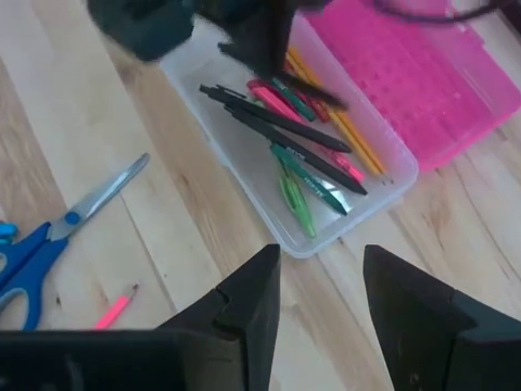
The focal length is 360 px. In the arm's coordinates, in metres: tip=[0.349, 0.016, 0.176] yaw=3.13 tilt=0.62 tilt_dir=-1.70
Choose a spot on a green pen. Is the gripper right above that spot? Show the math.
Green pen: pixel (280, 152)
Spot straight below the gripper: (284, 279)
Error right in the image ≈ -0.005 m
Error up in the image ≈ 0.105 m
Image right, in the arm's axes = (cos(yaw), sin(yaw)) = (cos(3.13), sin(3.13)) = (-1.000, 0.012)
Image up, in the arm's axes = (-sin(yaw), cos(yaw)) = (-0.012, -1.000)
Move = error right × image right + error up × image up = -0.005 × (-1.000, 0.012) + 0.105 × (-0.012, -1.000) = (0.004, -0.105) m
Target = tip + move = (0.349, 0.016) + (0.004, -0.105) = (0.353, -0.089) m
Length of the move = √(0.004² + (-0.105)²) = 0.105 m
Lined up (within 0.02 m)? 0.105 ≥ 0.02, so no
